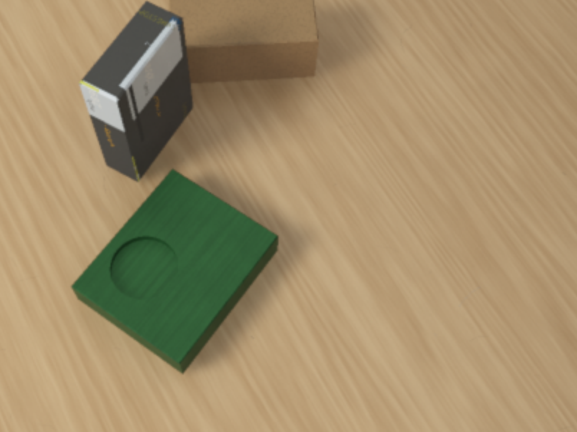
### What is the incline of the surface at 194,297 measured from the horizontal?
0 deg

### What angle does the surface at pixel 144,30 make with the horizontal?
0 deg

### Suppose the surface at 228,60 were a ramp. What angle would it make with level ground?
90 deg

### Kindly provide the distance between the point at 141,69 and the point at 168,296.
8.8 centimeters

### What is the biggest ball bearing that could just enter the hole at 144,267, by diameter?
2.7 centimeters

